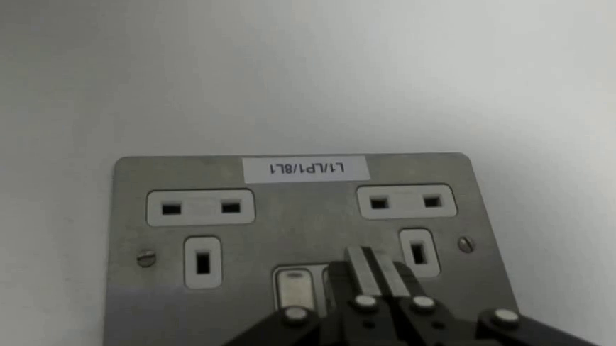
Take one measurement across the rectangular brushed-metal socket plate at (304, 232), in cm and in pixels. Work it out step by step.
Actual span ~ 14.9 cm
Edge pixels: (106, 278), (482, 200)
Span in pixels = sqrt((482 - 106)**2 + (278 - 200)**2) = 384 px
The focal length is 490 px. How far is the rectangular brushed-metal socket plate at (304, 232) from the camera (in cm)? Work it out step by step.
Depth = focal length * actual span / span in pixels = 490 * 14.9 / 384 = 19.0 cm
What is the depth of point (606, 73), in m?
0.241
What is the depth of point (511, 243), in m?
0.192
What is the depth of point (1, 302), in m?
0.161
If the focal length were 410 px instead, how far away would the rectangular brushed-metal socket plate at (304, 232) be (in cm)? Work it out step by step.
Depth = focal length * actual span / span in pixels = 410 * 14.9 / 384 = 15.9 cm
